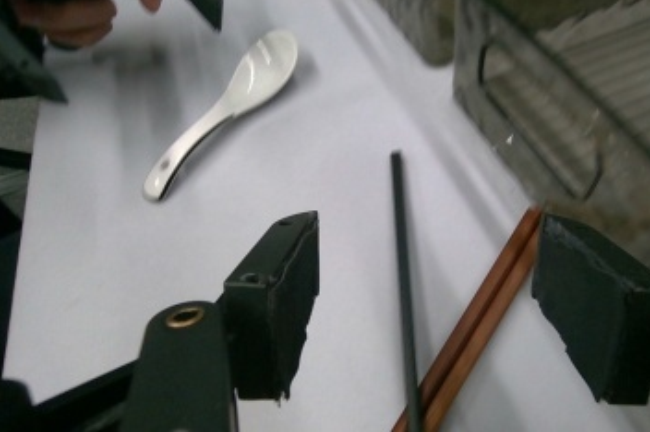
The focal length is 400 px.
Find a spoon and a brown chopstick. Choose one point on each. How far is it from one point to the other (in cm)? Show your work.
Spoon: pixel (266, 67), depth ≈ 26.1 cm
Brown chopstick: pixel (503, 270), depth ≈ 17.5 cm
Difference across the image ≈ 17.6 cm
Depth difference = 26.1 - 17.5 = 8.6 cm
Straight-line distance = sqrt(difference across the image^2 + depth difference^2) = sqrt(17.6^2 + 8.6^2) = 19.6 cm
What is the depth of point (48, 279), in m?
0.210
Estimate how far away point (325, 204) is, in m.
0.215
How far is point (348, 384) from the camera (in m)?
0.165
